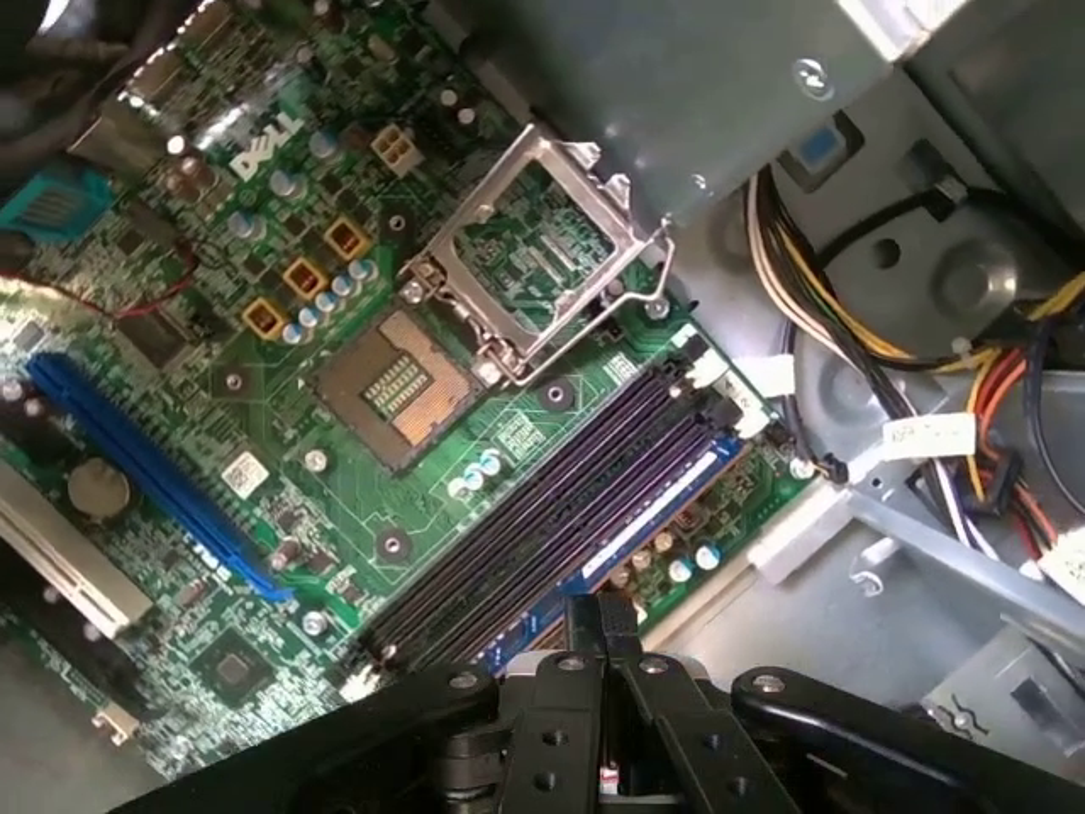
**Question:** Hauling the ram over to the open processor socket, which side of the ram is the leading side, left or right?
1: left 2: right
**Answer:** 1

**Question:** Suppose the robot is aiming for the ram but is positioned above the open processor socket by mistake. To fix this, should it move left or right?
1: right 2: left
**Answer:** 1

